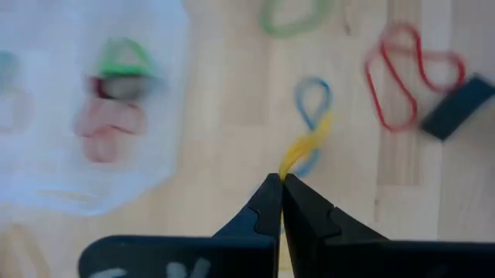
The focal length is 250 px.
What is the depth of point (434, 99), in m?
0.197
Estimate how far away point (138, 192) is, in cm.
24.7
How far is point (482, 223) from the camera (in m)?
0.189
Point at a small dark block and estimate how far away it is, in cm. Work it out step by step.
Position in the image: (459, 104)
Edges: (447, 96), (467, 117)
Size in the image = sqrt((467 - 447)^2 + (117 - 96)^2) = 29 px
True size: about 2.1 cm
Distance = focal length * true size / size in the image = 250 * 2.1 / 29 = 18.1 cm
